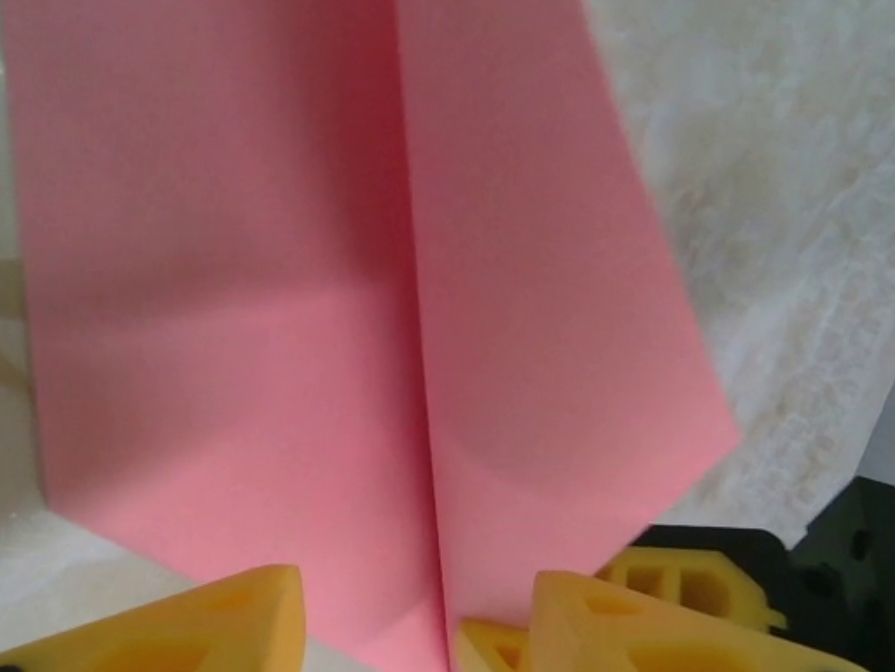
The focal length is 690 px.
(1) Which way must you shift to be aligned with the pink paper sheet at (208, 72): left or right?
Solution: left
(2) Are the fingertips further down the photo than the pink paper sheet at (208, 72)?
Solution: yes
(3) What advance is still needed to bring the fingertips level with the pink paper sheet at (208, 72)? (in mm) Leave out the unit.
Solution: 27
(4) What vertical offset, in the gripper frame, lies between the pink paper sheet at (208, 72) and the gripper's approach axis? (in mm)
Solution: 65 up
